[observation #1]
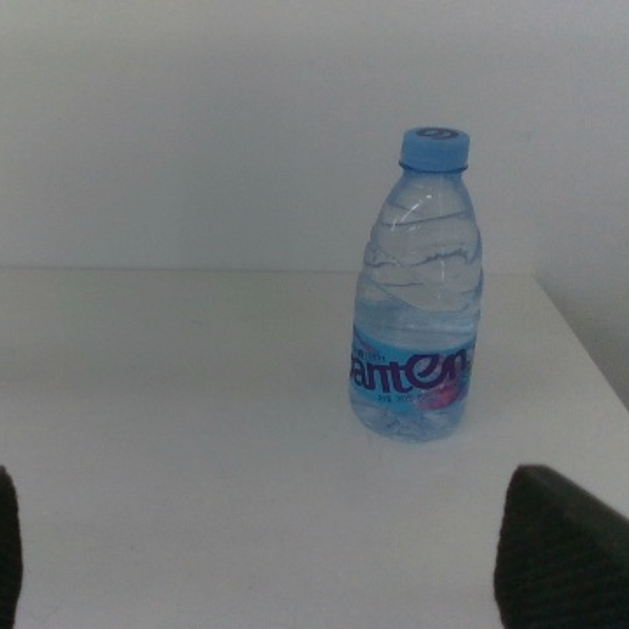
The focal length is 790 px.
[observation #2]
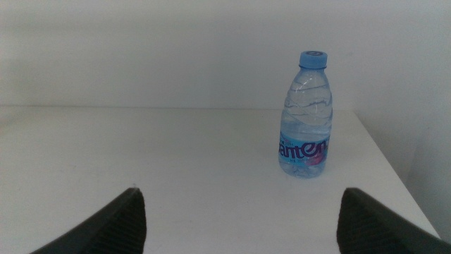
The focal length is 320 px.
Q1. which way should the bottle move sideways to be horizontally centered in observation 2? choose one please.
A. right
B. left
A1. B.

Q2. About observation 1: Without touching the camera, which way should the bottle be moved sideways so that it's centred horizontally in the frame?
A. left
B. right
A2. A.

